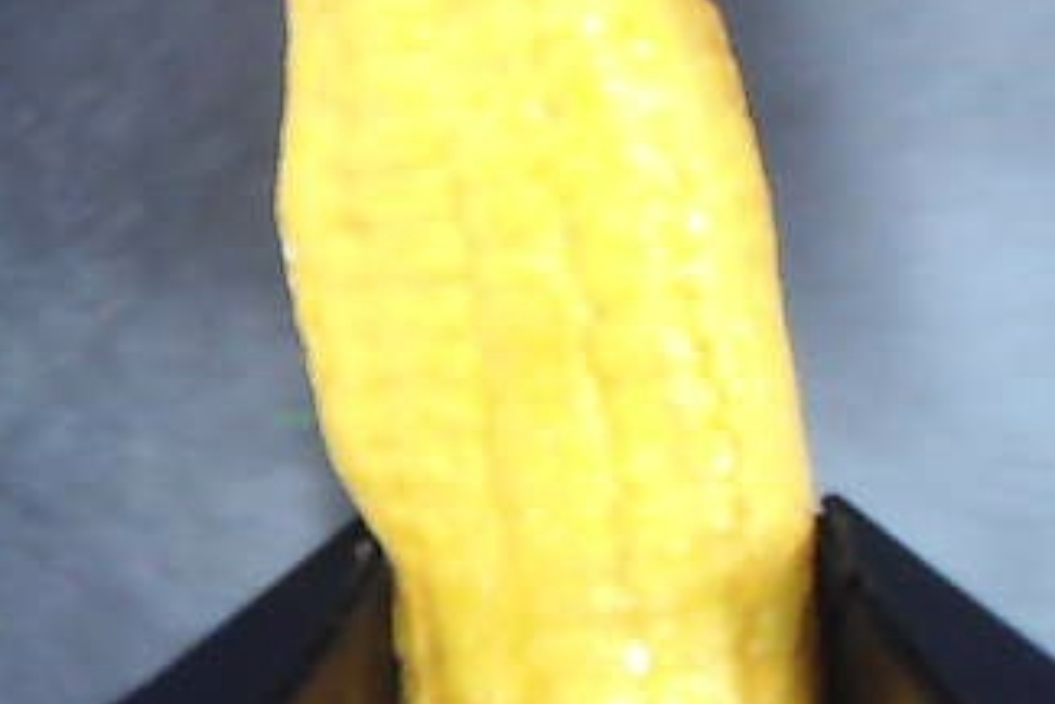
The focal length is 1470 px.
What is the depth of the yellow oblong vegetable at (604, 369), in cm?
11.3
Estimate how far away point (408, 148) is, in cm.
11.1
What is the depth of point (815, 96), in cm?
16.7
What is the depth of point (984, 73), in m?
0.169
